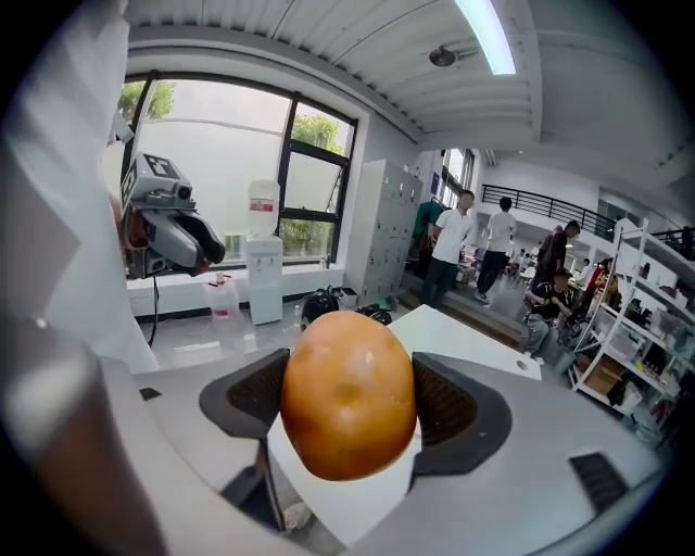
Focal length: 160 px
In the real scene, the spot at (301, 138) and the spot at (307, 200) are separated by eighty-four centimetres, point to point.
From the camera's viewpoint, the farther of the spot at (370, 201) and the spot at (249, 236) is the spot at (370, 201).
By my estimate, the spot at (301, 138) is one hundred seventy-two centimetres from the camera.
Measured from the camera, the spot at (203, 240) is sixteen centimetres away.
